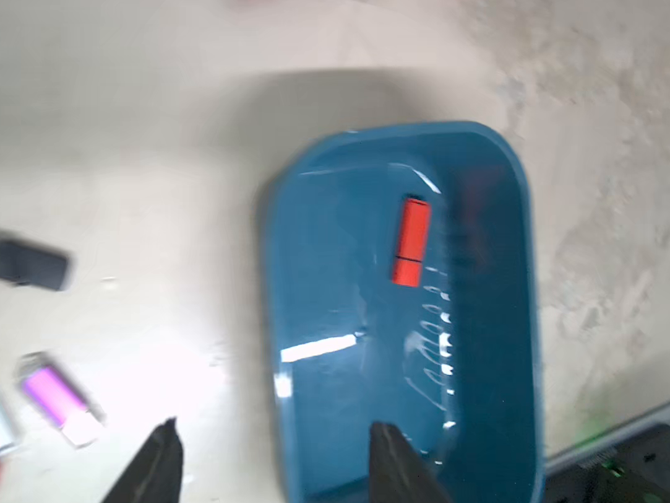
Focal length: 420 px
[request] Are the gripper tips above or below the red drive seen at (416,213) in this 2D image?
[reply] below
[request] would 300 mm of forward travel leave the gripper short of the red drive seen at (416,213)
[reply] nope
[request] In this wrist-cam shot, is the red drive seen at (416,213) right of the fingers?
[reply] yep
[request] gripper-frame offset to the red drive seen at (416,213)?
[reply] right 87 mm, then down 38 mm, then forward 185 mm
